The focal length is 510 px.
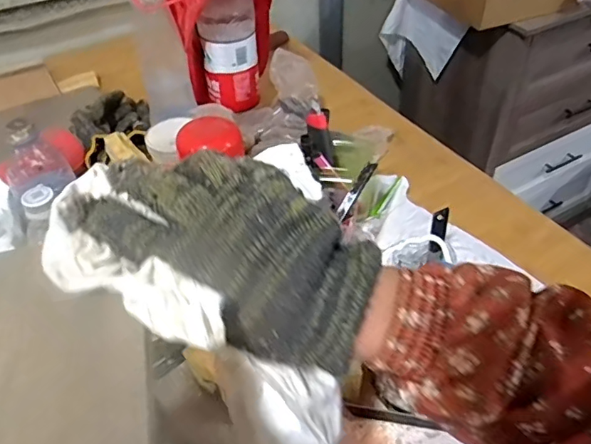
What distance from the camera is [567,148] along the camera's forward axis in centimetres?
147.2

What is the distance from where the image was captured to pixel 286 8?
1.286m

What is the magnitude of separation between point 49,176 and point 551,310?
50.1 cm

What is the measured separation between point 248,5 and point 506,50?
66.9 cm

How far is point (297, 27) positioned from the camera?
1329 millimetres

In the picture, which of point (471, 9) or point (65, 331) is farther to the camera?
point (471, 9)

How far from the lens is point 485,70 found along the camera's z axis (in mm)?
1191

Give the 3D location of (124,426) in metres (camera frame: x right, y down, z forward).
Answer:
(-0.065, 0.077, 0.196)

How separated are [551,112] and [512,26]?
14.87 inches

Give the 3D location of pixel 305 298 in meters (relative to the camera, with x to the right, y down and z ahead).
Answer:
(0.005, 0.035, 0.237)

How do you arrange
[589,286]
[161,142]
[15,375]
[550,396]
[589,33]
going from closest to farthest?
[15,375]
[550,396]
[589,286]
[161,142]
[589,33]

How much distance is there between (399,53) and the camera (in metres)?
1.393

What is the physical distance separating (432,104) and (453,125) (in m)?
0.081

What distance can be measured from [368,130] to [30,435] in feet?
2.255

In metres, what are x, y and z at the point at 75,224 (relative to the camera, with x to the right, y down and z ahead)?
(-0.107, 0.000, 0.248)

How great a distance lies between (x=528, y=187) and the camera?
5.112ft

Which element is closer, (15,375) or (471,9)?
(15,375)

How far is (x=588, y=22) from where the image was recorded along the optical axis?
1.151m

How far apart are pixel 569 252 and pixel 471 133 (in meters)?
0.813

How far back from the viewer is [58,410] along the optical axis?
0.203 meters

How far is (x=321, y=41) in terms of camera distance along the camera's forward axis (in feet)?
4.580

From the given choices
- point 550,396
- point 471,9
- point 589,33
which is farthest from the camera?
point 589,33

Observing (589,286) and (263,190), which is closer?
(263,190)
